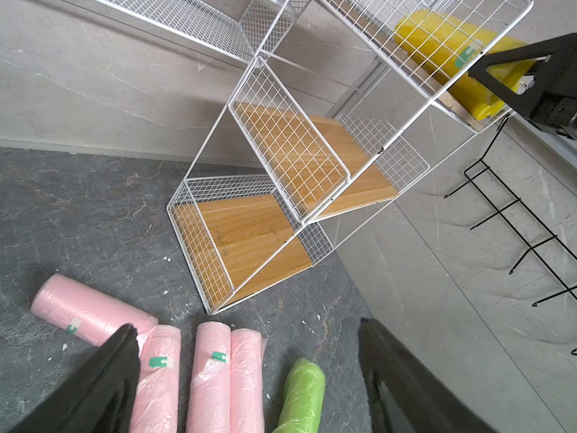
I need to move sideways to line up with the green roll at (311, 391), and the move is 9 cm to the right.
I can touch the longer pink roll at (247, 420) with my fingertips by moving 0 cm to the left, 31 cm down and 12 cm forward.
The axial distance from the jaws to the green roll at (311, 391) is 17 cm.
